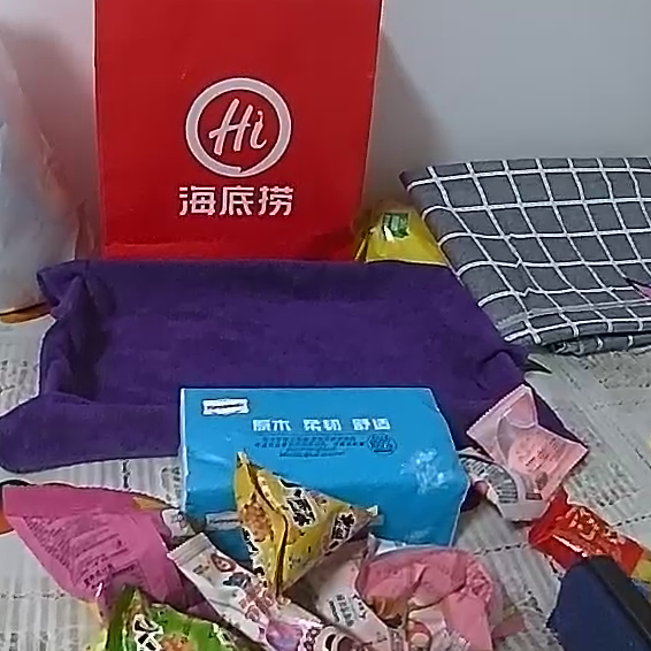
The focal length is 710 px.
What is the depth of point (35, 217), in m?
0.549
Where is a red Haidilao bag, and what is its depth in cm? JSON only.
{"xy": [235, 91], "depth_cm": 53.2}
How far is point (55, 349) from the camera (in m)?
0.473
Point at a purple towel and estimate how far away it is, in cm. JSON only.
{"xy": [139, 330], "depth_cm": 57.1}
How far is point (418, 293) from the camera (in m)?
0.615
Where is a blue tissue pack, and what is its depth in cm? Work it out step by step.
Position in the image: (357, 444)
Endpoints: (182, 473), (462, 471)
Size in the image = √((462 - 182)² + (473 - 471)²) = 280 px
Actual size ≈ 15.2 cm
Depth = focal length · actual size / size in the image = 710 · 15.2 / 280 = 38.5 cm
